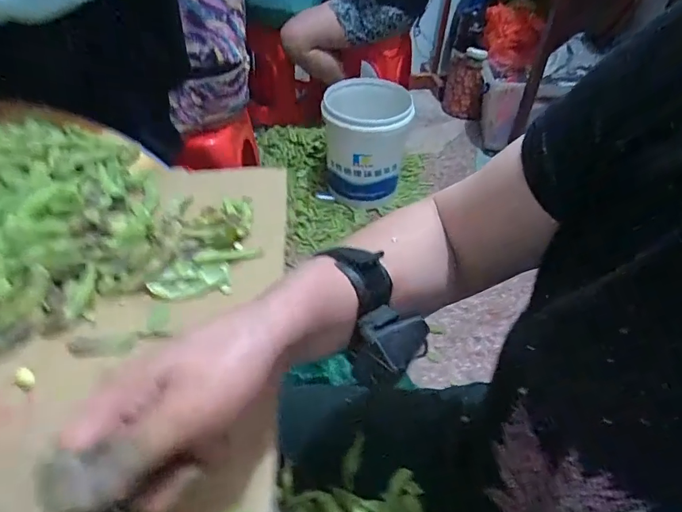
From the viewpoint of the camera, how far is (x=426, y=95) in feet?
7.335

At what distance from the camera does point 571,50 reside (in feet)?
5.845

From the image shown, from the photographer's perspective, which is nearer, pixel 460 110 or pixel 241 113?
pixel 241 113

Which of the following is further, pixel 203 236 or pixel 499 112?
pixel 499 112

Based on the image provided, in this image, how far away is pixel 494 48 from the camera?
1.970m

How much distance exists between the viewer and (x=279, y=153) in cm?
172.5

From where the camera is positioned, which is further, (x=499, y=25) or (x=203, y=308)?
(x=499, y=25)

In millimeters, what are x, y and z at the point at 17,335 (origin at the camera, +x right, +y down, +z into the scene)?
(-241, 59, 342)

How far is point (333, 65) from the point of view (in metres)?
1.779

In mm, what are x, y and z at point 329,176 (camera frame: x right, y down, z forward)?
(-39, -275, 1584)

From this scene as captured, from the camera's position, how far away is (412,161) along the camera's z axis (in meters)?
1.848

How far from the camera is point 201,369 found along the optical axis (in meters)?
0.213

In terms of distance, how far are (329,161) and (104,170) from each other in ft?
3.593

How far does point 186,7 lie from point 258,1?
0.709m

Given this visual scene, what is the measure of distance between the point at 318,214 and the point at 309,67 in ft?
1.948

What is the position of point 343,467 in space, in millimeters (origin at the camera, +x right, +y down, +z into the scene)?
(2, 231, 501)

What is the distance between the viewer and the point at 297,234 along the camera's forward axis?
1.507m

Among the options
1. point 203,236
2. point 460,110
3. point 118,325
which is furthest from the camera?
point 460,110

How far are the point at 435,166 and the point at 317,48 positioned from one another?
64.1cm

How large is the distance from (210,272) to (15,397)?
0.525 ft

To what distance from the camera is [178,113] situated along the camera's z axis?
3.341 feet

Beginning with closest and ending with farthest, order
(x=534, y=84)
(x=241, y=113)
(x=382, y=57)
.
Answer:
(x=241, y=113)
(x=534, y=84)
(x=382, y=57)

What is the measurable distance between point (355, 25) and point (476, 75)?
0.687 metres
